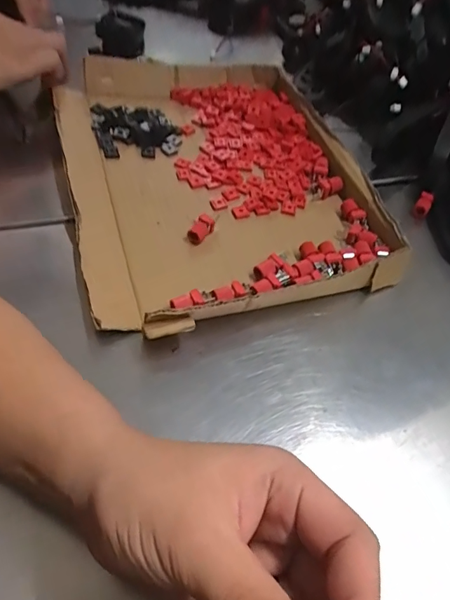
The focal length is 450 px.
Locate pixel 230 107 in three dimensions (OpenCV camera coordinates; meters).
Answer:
(0.006, -0.211, 0.519)

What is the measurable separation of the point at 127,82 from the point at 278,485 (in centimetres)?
48.8

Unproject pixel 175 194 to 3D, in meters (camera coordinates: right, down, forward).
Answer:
(-0.045, -0.094, 0.420)

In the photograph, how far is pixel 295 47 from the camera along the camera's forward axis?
67.0 centimetres

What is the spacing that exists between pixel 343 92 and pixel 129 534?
0.550 metres

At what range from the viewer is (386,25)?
548 millimetres

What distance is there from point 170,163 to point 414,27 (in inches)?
12.48

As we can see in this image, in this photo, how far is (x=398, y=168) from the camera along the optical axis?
510mm

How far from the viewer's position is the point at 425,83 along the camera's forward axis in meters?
0.495

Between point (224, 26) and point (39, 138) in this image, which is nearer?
point (39, 138)

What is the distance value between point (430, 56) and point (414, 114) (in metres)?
0.072

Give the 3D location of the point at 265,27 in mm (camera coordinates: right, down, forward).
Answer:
(67, -440, 770)

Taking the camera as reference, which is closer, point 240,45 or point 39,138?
point 39,138

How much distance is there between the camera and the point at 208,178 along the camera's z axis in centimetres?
44.1

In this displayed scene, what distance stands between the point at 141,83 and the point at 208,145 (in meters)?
0.127

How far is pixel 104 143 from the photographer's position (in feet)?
1.469

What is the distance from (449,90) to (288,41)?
26.1 centimetres

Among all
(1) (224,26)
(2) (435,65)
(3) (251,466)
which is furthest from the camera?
(1) (224,26)

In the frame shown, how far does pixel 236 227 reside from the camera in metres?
0.413

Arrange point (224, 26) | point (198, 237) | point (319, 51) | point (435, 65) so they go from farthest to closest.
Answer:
point (224, 26), point (319, 51), point (435, 65), point (198, 237)

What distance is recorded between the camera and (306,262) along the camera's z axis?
1.217 ft

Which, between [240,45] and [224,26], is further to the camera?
[224,26]

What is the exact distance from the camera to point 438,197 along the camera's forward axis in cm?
45.1
